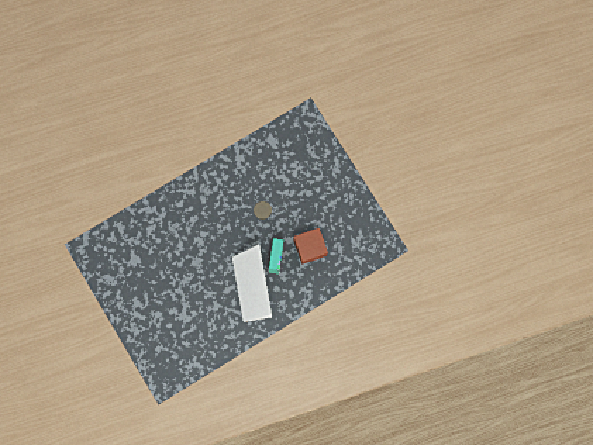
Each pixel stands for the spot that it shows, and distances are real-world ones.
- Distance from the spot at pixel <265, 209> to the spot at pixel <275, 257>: 9 centimetres
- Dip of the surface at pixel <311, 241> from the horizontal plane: 0°
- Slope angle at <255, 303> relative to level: 65°
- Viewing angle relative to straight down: 9°
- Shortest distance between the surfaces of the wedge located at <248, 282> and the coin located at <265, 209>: 4 centimetres
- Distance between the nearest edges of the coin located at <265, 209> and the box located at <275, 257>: 4 centimetres
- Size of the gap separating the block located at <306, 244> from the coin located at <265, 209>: 4 centimetres
